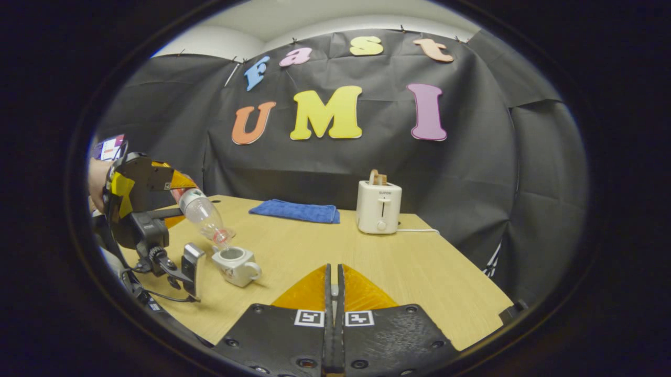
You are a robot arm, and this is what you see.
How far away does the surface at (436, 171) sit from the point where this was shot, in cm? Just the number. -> 59.5
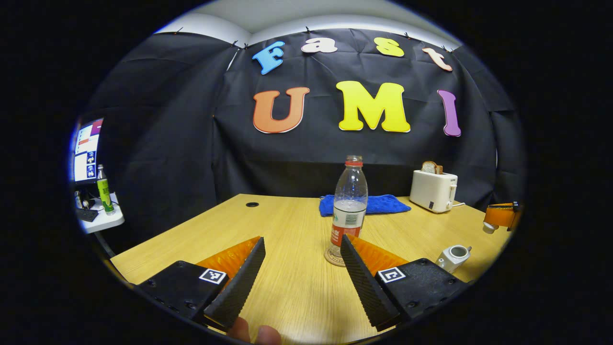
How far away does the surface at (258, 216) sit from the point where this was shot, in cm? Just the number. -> 44.4
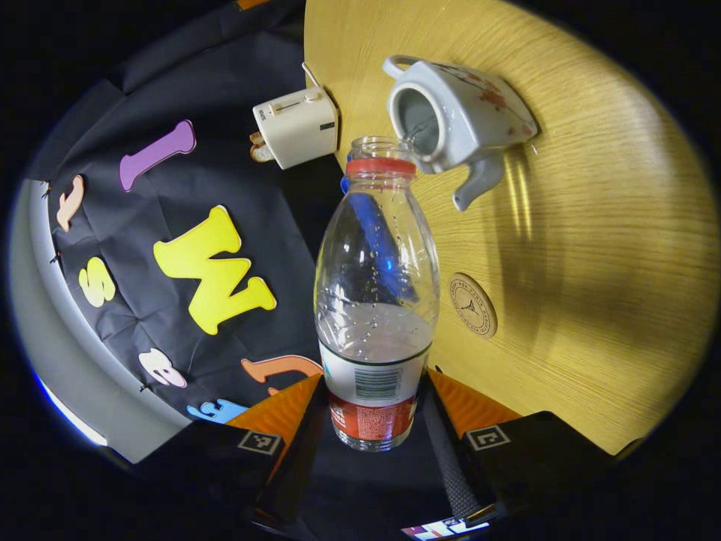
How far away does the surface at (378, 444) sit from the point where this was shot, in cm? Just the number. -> 11.2
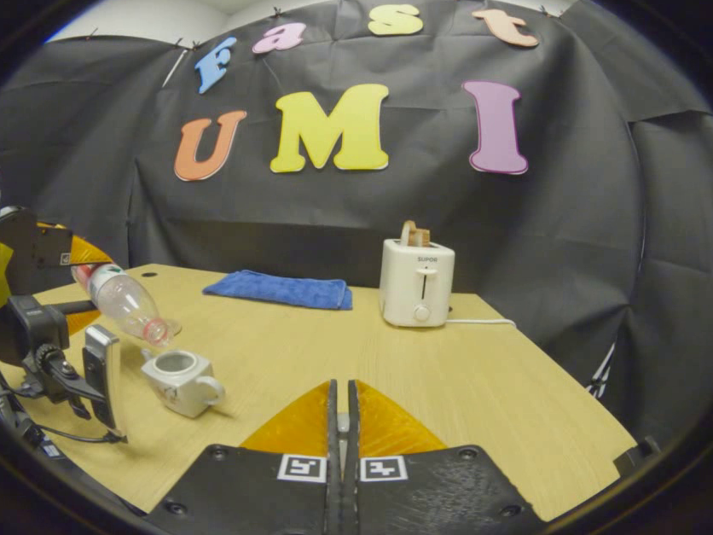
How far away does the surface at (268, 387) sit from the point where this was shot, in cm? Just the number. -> 28.0
